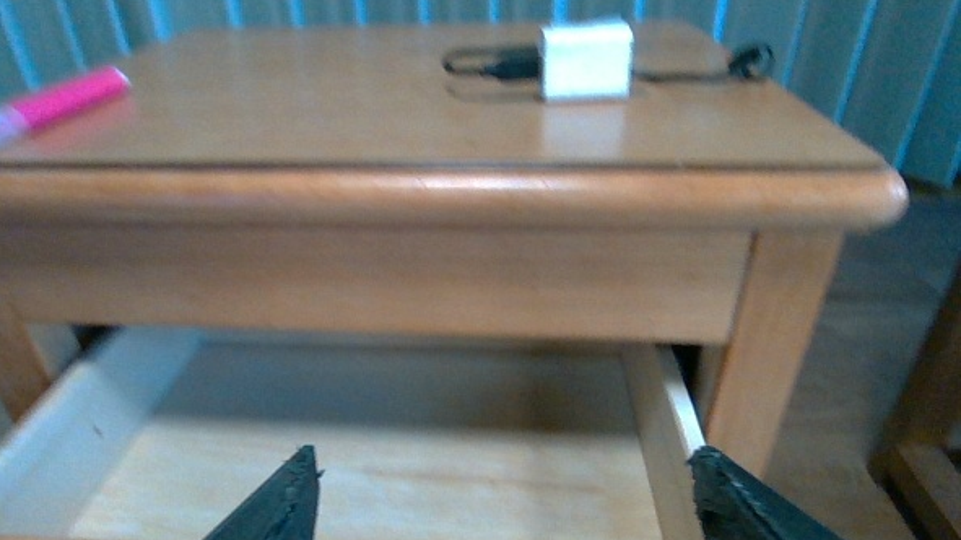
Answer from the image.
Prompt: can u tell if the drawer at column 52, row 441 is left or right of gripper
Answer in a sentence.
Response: To line up with the drawer at column 52, row 441, the gripper must shift left.

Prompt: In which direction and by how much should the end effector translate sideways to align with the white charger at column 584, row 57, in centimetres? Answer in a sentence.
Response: I need to move sideways to line up with the white charger at column 584, row 57, and the move is 6.9 centimetres right.

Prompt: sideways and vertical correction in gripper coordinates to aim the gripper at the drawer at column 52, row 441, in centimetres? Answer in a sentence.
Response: The sideways and vertical offset from the gripper's axis to the drawer at column 52, row 441 is 22.4 centimetres left and 16.8 centimetres down.

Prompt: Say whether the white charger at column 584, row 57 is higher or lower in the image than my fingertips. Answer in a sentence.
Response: In the image, the white charger at column 584, row 57 appears higher than the fingertips.

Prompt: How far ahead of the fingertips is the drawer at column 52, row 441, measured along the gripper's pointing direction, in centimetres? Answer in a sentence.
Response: Along the gripper's pointing direction, the drawer at column 52, row 441 lies ahead of the fingertips by 19.8 centimetres.

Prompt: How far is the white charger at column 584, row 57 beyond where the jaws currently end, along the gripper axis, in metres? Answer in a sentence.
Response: For the fingertips to be even with the white charger at column 584, row 57, the arm must advance 0.300 metres.

